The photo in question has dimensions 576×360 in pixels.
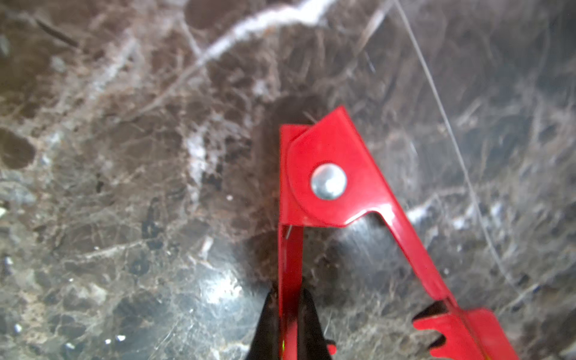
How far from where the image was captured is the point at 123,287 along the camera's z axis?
0.10 m

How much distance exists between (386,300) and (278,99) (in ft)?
0.32

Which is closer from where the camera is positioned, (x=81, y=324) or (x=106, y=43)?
(x=106, y=43)

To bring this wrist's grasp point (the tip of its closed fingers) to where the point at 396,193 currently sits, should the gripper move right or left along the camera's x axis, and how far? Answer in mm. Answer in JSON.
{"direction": "right", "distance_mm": 47}

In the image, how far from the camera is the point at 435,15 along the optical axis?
0.07 m

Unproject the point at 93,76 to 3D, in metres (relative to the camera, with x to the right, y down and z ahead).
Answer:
(-0.074, -0.039, 0.078)

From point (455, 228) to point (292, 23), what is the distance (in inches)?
4.04

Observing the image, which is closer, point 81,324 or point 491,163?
point 491,163

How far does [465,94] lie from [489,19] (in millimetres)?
23

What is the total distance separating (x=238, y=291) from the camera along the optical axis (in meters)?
0.10

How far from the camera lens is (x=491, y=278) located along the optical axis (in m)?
0.09

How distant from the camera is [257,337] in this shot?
6.5 centimetres

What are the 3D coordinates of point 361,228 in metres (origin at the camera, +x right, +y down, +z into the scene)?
(0.034, 0.018, 0.089)

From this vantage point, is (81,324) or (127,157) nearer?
(127,157)

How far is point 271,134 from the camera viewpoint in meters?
0.08

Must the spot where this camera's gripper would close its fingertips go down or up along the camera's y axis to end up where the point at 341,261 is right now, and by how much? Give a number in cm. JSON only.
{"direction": "up", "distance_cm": 1.8}

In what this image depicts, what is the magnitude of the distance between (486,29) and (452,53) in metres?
0.01

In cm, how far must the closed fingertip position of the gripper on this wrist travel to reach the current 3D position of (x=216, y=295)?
3.4

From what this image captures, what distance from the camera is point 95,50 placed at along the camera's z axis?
0.08 metres

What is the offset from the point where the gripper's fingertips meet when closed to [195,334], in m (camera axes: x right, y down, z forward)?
(-0.047, 0.022, 0.009)

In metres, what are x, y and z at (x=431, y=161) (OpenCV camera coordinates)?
(0.060, -0.009, 0.082)

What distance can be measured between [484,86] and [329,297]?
0.335ft

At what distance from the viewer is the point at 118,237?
0.09 metres

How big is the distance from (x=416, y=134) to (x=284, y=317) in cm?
9.0

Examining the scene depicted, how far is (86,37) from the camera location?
7.5 centimetres
